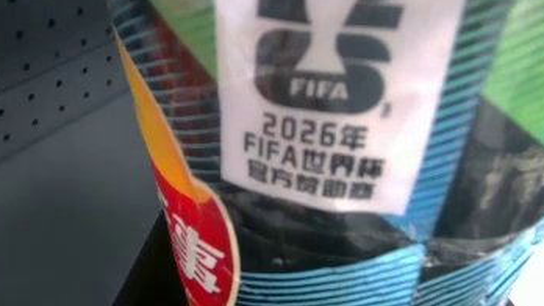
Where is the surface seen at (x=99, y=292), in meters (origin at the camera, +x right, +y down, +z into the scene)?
(-0.104, 0.084, 0.305)

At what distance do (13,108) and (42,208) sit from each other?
7.3 centimetres

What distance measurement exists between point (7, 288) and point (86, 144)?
137 millimetres

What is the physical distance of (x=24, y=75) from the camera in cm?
35.1

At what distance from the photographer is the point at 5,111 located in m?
0.351

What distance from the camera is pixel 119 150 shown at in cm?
40.4

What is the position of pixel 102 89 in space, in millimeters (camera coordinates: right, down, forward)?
(-139, -52, 429)

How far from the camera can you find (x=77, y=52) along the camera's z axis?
386 millimetres

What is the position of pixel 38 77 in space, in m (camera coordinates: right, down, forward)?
(-0.163, -0.053, 0.362)

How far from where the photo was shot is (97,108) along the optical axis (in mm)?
434

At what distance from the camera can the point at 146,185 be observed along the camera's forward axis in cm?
38.4

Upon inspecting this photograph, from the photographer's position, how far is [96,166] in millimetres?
385

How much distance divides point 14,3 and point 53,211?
5.27 inches

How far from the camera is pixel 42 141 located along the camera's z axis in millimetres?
392

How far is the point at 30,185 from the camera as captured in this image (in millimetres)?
358
